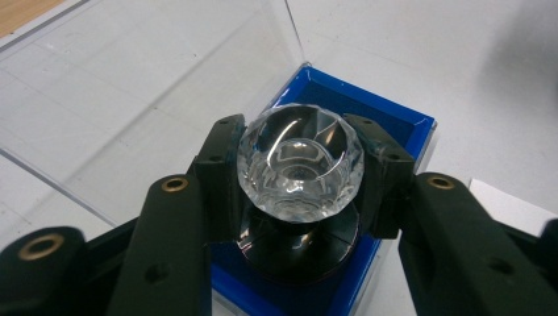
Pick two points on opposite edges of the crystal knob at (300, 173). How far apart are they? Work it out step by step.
Actual size ≈ 4.1 cm
Edges: (300, 105), (300, 221)
Size in pixels = 221 − 105 = 116 px
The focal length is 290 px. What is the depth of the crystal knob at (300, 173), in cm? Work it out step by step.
Distance = focal length × actual size ÷ size in pixels = 290 × 4.1 ÷ 116 = 10.2 cm
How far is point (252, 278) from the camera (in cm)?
11.7
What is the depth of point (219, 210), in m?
0.085
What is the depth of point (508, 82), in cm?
19.3
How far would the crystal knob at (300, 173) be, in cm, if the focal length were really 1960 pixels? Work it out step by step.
Distance = focal length × actual size ÷ size in pixels = 1960 × 4.1 ÷ 116 = 69.3 cm
